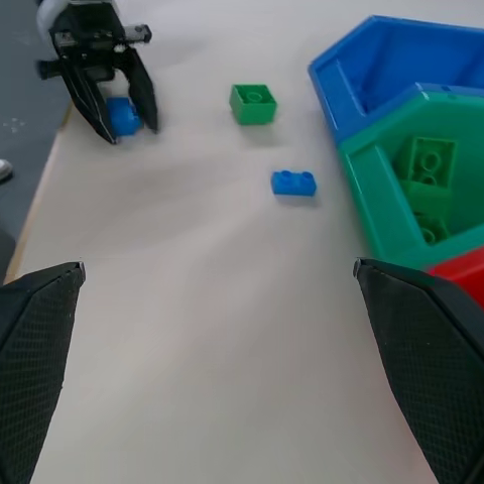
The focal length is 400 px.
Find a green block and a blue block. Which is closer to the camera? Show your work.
Green block: pixel (252, 101), depth ≈ 33.7 cm
Blue block: pixel (285, 182), depth ≈ 29.0 cm
Compare the depths: 29.0 < 33.7
Closer to the camera: blue block
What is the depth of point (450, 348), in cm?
6.6
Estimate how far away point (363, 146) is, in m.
0.271
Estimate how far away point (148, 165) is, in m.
0.299
